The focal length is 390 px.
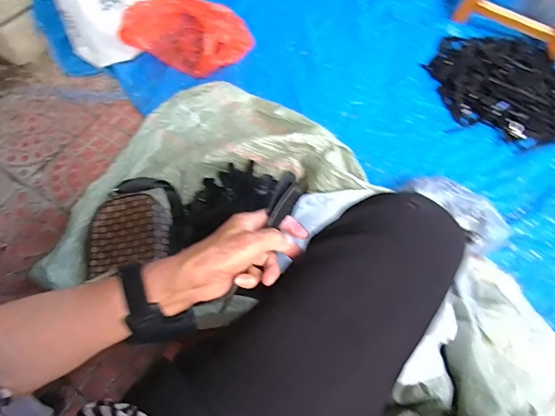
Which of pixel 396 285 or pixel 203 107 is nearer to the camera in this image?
pixel 396 285

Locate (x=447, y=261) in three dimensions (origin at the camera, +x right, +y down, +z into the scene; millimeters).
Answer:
(160, 50, 393)

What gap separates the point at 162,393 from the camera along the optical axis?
14.22 inches

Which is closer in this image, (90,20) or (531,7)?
(90,20)

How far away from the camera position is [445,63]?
1.148m

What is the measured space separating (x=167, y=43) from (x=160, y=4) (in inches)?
3.81

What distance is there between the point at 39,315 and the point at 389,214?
32.7cm

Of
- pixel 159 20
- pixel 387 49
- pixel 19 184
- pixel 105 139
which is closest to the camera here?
pixel 19 184

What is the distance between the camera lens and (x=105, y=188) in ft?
2.653

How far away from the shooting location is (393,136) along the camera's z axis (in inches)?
40.84

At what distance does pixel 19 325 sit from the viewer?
1.020ft

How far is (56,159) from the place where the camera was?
2.920 feet

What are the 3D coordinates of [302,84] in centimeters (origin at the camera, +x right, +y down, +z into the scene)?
(6.5, -34.5, 108.7)

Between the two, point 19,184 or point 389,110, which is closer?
point 19,184

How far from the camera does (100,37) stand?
0.988 meters

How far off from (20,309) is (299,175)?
0.638 metres

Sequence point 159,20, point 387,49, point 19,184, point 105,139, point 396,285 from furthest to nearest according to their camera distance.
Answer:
point 387,49 > point 159,20 > point 105,139 > point 19,184 > point 396,285

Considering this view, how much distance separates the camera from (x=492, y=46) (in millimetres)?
1161

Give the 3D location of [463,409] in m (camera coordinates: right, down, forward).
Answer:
(0.260, 0.285, 0.591)

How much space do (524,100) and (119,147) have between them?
105.7 cm

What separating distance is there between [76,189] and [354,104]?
734 mm

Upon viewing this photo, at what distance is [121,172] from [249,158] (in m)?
0.281

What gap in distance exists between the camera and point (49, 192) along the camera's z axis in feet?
2.770
